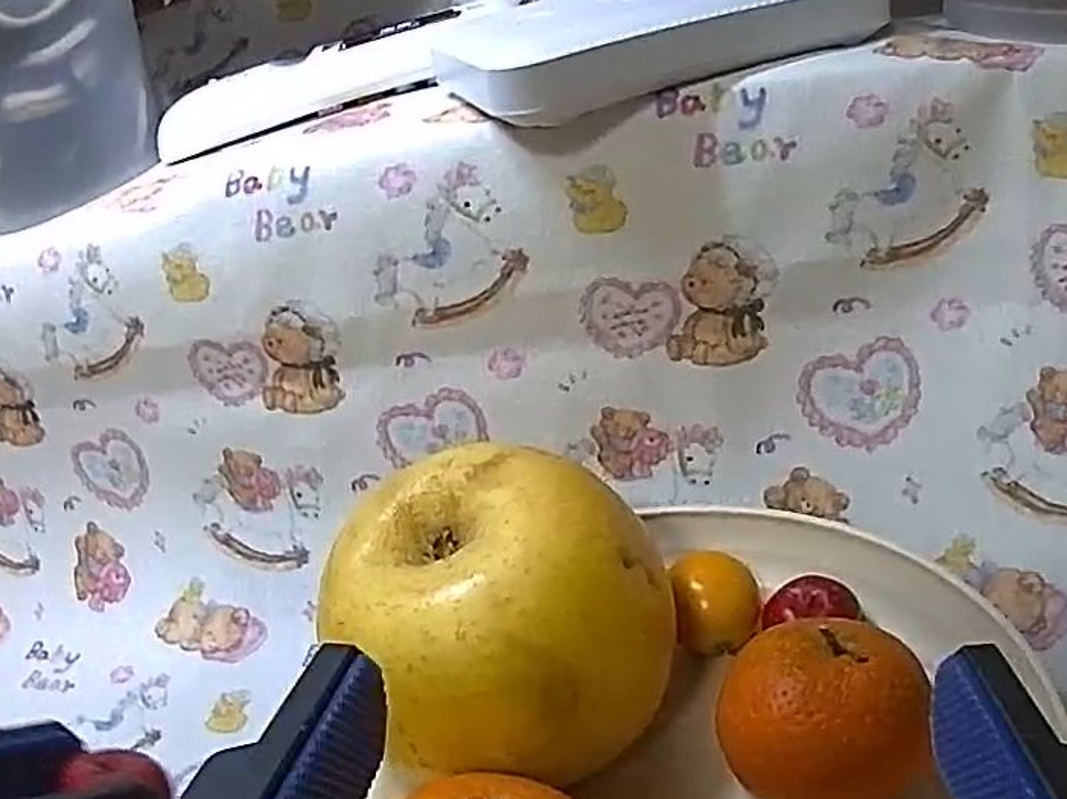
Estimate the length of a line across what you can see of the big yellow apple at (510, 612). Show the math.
Real size ≈ 8.2 cm
Endpoints: (319, 589), (673, 633)
Size in pixels = √((673 - 319)² + (633 - 589)²) = 357 px
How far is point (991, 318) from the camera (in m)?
0.256
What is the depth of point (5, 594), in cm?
31.5
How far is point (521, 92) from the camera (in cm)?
22.4
